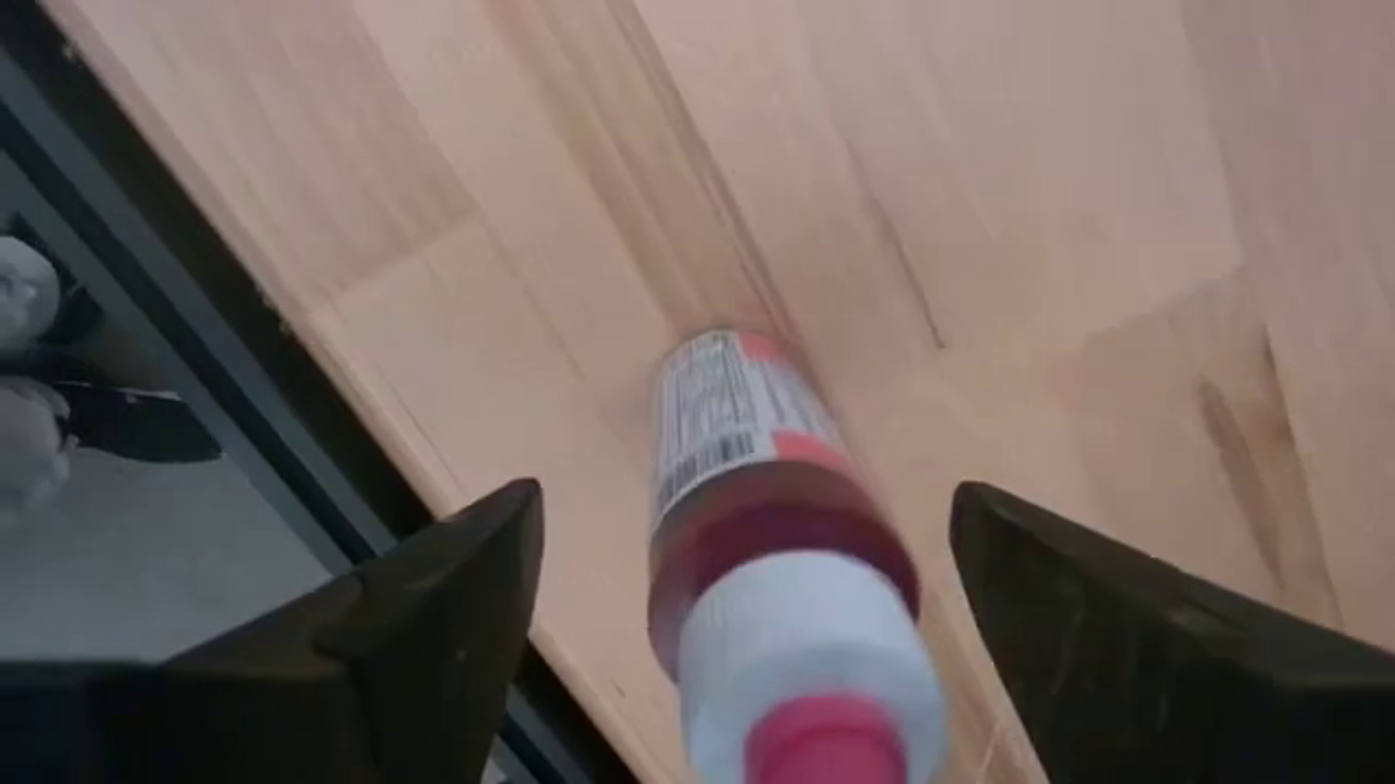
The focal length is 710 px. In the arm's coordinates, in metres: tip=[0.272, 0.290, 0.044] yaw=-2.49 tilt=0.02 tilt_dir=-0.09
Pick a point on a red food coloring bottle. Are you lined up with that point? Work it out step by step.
Red food coloring bottle: pixel (768, 534)
Going straight down, the gripper lands at: (766, 514)
Error right in the picture: about -0.002 m
Error up in the picture: about 0.006 m (measured parallel to the ground, though from here the point appears below the landing spot)
Picture right, in the arm's axes = (cos(yaw), sin(yaw)) = (cos(-2.49), sin(-2.49)) = (-0.795, -0.606)
Picture up, in the arm's axes = (-sin(yaw), cos(yaw)) = (0.606, -0.795)
Move = error right * picture right + error up * picture up = -0.002 * (-0.795, -0.606) + 0.006 * (0.606, -0.795) = (0.005, -0.004) m
Goal = tip + move = (0.272, 0.290) + (0.005, -0.004) = (0.277, 0.286) m
Length of the move = sqrt(0.005^2 + (-0.004)^2) = 0.006 m
Lined up (within 0.02 m)? 0.006 < 0.02, so yes
